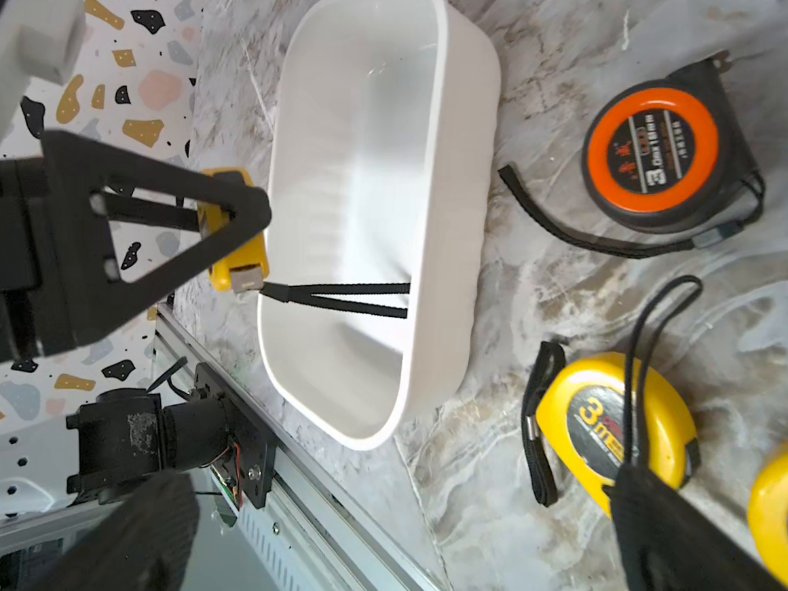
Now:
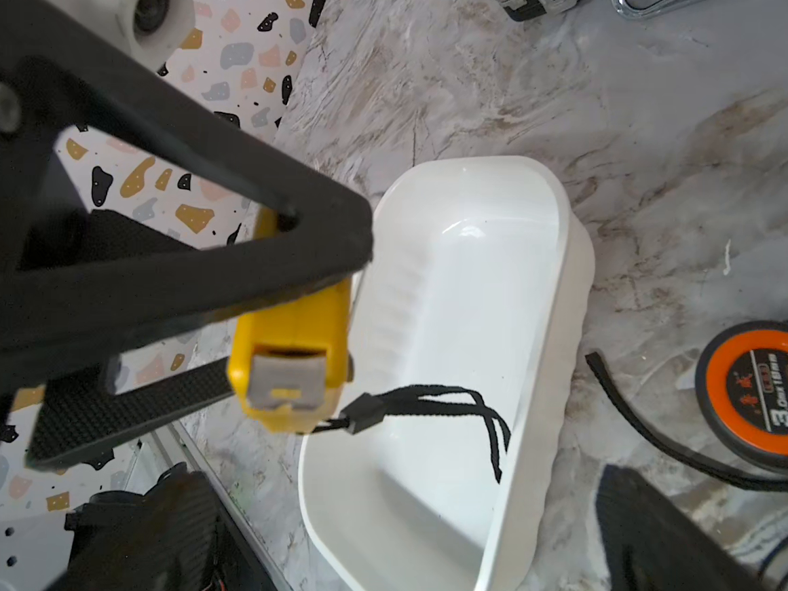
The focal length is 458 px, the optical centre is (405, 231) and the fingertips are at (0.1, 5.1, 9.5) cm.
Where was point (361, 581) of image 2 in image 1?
[319, 412]
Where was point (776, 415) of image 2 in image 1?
[651, 175]
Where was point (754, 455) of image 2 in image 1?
[637, 221]
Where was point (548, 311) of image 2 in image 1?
[435, 131]
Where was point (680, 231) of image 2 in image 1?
[581, 14]
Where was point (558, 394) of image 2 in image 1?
[472, 214]
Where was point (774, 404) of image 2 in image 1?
[649, 165]
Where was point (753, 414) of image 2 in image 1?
[631, 180]
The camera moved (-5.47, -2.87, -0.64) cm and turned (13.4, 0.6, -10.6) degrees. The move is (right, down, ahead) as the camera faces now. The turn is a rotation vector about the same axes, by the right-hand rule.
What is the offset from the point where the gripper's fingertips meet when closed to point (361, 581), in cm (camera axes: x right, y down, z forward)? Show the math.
Same point in image 1: (319, 412)
Lens distortion: small
With the camera's turn undone = (319, 412) rotated by (-13.4, -0.6, 10.6) degrees = (256, 528)
Shift in x = 256 - 361 = -105 px
Pixels from centre = 256 - 405 = -149 px
Depth = (focal length * move right - pixels from centre * move ahead) / shift = (458 * (-5.47) - (-149) * (-0.64)) / (-105) = (-2505.26 - 95.36) / (-105) = -2600.62 / (-105) = 24.8 cm
Right of the camera: about -2.4 cm
Down from the camera: about 17.7 cm
Offset = (right, down, depth) - fingertips = (-2.4, 17.7, 24.8) - (0.1, 5.1, 9.5) = (-2.5, 12.6, 15.3) cm
Is that point where the fingertips would close? no
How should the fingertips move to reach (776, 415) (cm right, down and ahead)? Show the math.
Same point in image 1: (651, 175)
Lens distortion: small
With the camera's turn undone = (651, 175) rotated by (-13.4, -0.6, 10.6) degrees = (644, 328)
Shift in x = 644 - 776 = -132 px
Pixels from centre = 644 - 405 = 239 px
Depth = (focal length * move right - pixels from centre * move ahead) / shift = (458 * (-5.47) - 239 * (-0.64)) / (-132) = (-2505.26 - (-152.96)) / (-132) = -2352.3 / (-132) = 17.8 cm
Right of the camera: about 14.5 cm
Down from the camera: about 6.7 cm
Offset = (right, down, depth) - fingertips = (14.5, 6.7, 17.8) - (0.1, 5.1, 9.5) = (14.4, 1.6, 8.3) cm
Is that point where the fingertips would close? no
